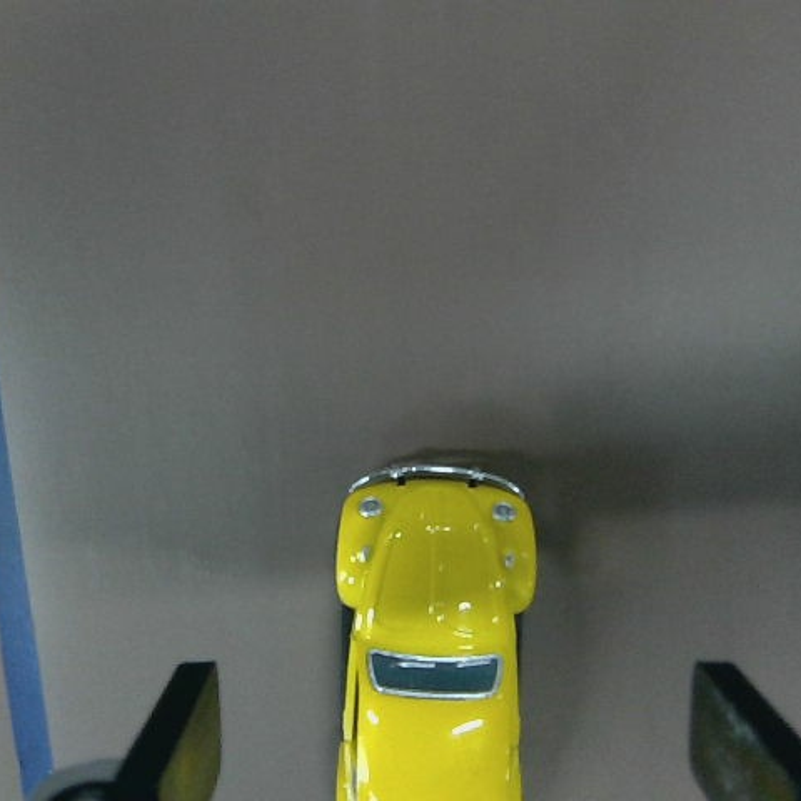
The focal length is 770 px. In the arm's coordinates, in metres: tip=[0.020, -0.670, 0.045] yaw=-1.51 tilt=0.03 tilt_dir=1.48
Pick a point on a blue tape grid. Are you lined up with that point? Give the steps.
Blue tape grid: at (352, 251)
Where the gripper would land: (448, 658)
Offset right in the picture ~ -0.021 m
Offset up in the picture ~ 0.091 m
Picture right, in the arm's axes = (cos(yaw), sin(yaw)) = (cos(-1.51), sin(-1.51)) = (0.061, -0.998)
Picture up, in the arm's axes = (-sin(yaw), cos(yaw)) = (0.998, 0.061)
Move = offset right * picture right + offset up * picture up = -0.021 * (0.061, -0.998) + 0.091 * (0.998, 0.061) = (0.090, 0.027) m
New position = tip + move = (0.020, -0.670) + (0.090, 0.027) = (0.110, -0.643) m
Length of the move = sqrt(0.090**2 + 0.027**2) = 0.094 m
Lined up (within 0.02 m)? 0.094 >= 0.02, so no
